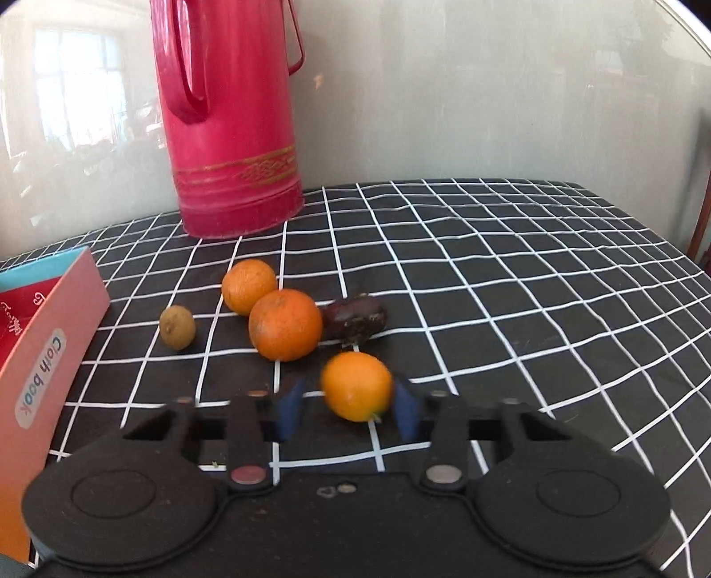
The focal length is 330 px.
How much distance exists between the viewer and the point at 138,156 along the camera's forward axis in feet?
1.191

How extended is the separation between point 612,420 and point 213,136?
365 mm

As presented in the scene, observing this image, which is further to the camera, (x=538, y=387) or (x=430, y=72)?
(x=430, y=72)

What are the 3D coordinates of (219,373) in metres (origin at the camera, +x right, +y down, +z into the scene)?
(-0.073, 0.040, 0.174)

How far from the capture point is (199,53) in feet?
0.650

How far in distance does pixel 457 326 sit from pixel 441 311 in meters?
0.017

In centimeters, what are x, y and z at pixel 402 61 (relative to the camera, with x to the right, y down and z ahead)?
(7.2, -31.8, 34.8)

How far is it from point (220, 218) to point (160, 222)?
0.134 m

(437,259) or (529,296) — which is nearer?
(529,296)

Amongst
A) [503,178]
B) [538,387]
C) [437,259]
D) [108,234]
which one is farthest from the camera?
[503,178]

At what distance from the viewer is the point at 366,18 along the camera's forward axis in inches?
12.10

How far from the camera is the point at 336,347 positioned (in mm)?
189

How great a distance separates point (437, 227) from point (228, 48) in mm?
260

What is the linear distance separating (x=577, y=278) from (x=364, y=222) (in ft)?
0.687

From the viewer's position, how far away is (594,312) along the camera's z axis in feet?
0.647

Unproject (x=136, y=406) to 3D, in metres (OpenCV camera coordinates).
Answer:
(-0.120, 0.059, 0.154)

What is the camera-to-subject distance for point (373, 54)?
13.37 inches

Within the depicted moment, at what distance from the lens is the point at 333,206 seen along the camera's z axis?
361 millimetres

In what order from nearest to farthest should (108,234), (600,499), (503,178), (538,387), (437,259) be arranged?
(600,499), (538,387), (437,259), (108,234), (503,178)

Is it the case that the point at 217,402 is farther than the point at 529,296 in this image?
No

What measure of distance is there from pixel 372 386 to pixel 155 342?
0.516 ft

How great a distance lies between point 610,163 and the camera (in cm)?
45.8

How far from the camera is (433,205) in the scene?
35.1 cm
